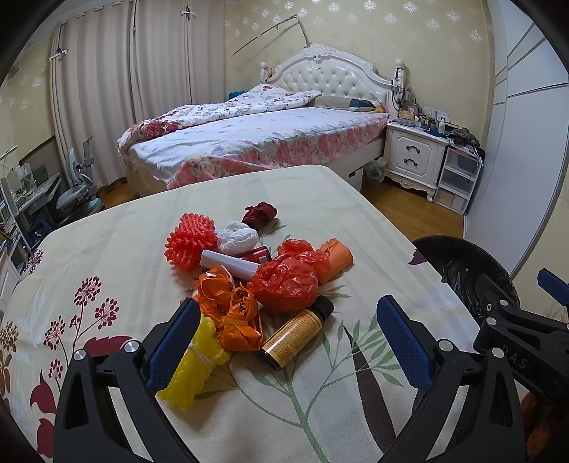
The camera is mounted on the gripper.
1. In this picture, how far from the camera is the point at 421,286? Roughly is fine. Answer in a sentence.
The distance from the camera to the point at 421,286 is 0.20 m.
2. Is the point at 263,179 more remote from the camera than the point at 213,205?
Yep.
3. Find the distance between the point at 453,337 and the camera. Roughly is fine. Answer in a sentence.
The camera is separated from the point at 453,337 by 0.15 m.
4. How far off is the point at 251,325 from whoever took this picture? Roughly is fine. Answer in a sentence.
The point at 251,325 appears at a camera distance of 0.15 m.
